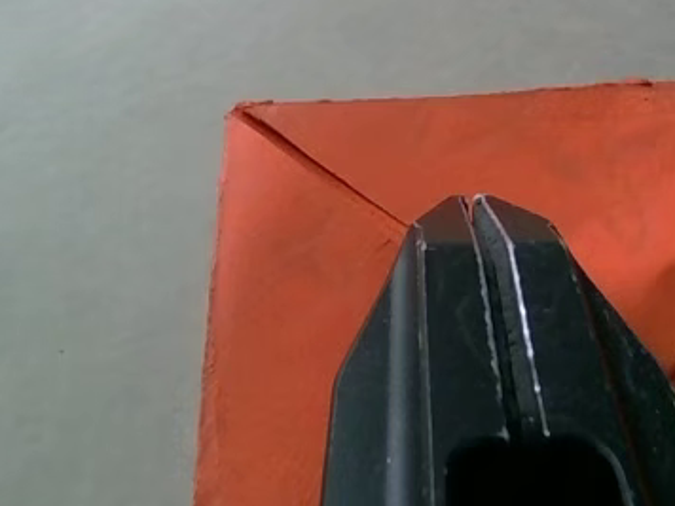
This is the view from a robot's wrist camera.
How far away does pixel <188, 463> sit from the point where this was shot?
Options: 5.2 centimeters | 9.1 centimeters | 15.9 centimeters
9.1 centimeters
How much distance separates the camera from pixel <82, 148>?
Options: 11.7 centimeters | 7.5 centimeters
11.7 centimeters
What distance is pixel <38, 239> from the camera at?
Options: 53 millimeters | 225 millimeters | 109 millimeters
109 millimeters
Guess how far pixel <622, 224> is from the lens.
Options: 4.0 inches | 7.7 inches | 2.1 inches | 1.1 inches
4.0 inches
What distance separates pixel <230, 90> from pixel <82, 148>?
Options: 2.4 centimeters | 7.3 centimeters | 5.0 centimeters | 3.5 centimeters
2.4 centimeters
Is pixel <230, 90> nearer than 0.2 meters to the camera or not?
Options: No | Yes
Yes
